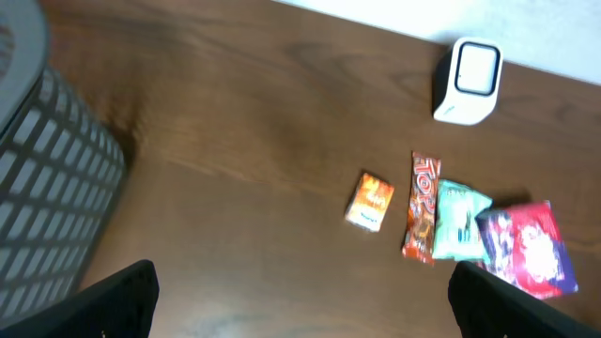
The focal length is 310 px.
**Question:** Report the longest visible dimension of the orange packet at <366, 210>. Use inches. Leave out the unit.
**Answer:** 3.1

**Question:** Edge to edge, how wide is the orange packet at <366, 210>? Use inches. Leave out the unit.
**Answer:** 2.1

